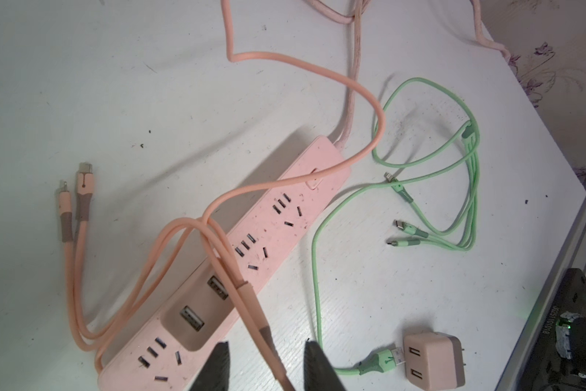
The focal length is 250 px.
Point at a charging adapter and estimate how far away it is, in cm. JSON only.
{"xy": [432, 350], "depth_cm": 22.2}
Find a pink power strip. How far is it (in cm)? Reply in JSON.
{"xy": [146, 375], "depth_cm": 14.8}
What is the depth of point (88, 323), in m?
0.164
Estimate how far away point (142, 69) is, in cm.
20.2
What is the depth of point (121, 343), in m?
0.169
